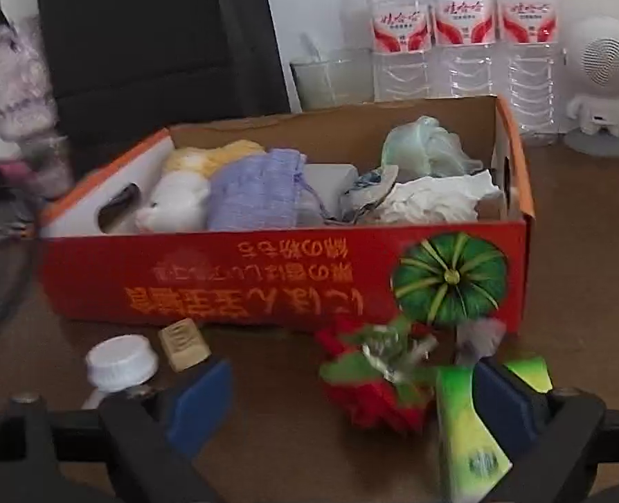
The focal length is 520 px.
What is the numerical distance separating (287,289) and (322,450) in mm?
91

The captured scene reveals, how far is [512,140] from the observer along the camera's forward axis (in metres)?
0.305

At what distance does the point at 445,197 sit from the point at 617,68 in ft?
0.774

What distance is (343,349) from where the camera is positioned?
0.216 meters

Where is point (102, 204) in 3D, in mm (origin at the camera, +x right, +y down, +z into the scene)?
(-174, -39, 408)

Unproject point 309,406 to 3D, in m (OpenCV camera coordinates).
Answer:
(-0.001, 0.076, 0.245)

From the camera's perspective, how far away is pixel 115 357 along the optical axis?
273 mm

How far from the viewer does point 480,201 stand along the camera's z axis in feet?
1.140

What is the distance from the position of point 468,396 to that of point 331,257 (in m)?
0.097

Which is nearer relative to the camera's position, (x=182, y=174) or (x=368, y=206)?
(x=368, y=206)

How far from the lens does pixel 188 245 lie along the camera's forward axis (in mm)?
278

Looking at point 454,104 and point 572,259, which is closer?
point 572,259

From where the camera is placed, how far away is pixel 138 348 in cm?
28.0

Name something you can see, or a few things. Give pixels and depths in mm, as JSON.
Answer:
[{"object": "black paper bag", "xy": [153, 0], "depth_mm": 451}, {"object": "small tan block", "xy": [184, 345], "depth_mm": 286}, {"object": "small white speaker", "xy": [603, 83], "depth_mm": 410}, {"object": "white bottle cap", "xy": [122, 361], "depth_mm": 270}, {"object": "red cardboard box", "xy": [284, 278], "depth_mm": 272}, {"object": "red-and-green wrapper", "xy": [381, 382], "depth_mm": 205}]

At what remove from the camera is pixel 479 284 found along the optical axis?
243mm

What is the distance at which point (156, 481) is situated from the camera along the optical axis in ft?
0.213

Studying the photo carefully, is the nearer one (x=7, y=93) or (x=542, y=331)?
(x=542, y=331)

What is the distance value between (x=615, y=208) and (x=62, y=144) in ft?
2.054
